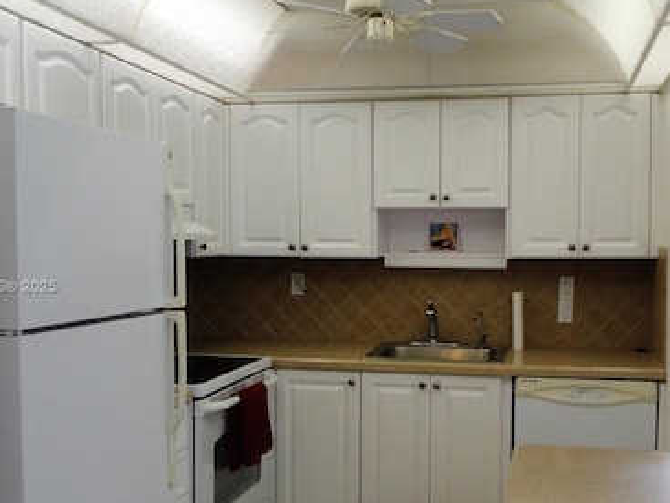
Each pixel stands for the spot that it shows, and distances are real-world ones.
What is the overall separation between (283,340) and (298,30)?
164cm

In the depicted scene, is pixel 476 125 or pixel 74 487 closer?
pixel 74 487

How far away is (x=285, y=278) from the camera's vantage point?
4.07 metres

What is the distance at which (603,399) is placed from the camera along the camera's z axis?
119 inches

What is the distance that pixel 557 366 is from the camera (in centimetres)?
311

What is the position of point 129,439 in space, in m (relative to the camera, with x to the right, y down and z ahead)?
(-0.56, 0.52, 2.01)

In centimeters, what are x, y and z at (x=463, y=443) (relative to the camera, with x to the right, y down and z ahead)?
(59, 88, 322)

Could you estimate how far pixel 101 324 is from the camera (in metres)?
1.91

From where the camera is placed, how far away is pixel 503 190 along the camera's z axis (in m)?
3.46

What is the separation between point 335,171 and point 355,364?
1.00m

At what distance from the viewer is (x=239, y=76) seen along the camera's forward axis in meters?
3.61

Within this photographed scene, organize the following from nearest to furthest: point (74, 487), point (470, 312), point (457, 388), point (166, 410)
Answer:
point (74, 487)
point (166, 410)
point (457, 388)
point (470, 312)

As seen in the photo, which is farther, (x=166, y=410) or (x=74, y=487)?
(x=166, y=410)

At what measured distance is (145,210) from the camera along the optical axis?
2127 millimetres

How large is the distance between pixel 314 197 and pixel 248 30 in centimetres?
85

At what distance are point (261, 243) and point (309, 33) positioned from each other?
1067 millimetres

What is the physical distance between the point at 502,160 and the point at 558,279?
72cm

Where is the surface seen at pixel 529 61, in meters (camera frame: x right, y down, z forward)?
(0.92, -0.89, 3.35)

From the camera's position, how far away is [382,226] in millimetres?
3849

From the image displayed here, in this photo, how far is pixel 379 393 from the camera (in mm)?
3322

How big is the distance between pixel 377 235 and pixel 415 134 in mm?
544

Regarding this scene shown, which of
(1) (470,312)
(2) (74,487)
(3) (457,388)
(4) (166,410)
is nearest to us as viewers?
(2) (74,487)

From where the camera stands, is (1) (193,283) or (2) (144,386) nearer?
(2) (144,386)
